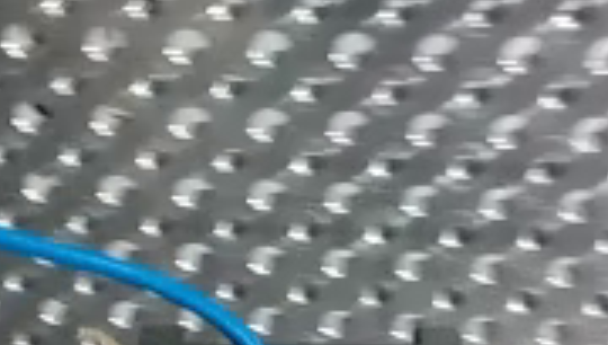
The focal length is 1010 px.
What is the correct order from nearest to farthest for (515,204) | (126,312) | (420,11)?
(420,11) → (515,204) → (126,312)

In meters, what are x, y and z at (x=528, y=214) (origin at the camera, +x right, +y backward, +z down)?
(0.058, -0.265, 0.011)

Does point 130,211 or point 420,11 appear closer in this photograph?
point 420,11

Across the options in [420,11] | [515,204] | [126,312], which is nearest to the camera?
[420,11]

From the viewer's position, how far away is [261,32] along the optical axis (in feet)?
0.810

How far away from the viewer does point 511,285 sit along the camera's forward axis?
0.275 metres

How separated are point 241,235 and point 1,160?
0.066m

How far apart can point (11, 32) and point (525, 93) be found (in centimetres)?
12.6

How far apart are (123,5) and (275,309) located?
0.093 metres

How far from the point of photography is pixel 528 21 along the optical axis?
24.2 centimetres

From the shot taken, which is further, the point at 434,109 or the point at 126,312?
the point at 126,312

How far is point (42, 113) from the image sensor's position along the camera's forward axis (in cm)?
26.2

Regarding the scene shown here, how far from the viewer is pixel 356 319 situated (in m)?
0.283

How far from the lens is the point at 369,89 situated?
9.92 inches

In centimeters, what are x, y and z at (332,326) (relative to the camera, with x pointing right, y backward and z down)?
(0.8, -28.5, 4.3)

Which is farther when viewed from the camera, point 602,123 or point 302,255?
point 302,255

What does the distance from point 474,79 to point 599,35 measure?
30mm

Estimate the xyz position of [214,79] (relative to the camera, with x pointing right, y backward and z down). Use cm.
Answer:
(-2.2, -25.3, -2.3)

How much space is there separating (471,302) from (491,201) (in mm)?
32

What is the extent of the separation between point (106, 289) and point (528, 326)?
4.64 inches

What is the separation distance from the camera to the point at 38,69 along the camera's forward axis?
25.4 cm

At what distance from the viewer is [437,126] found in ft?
0.838

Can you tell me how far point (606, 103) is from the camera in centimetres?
25.0
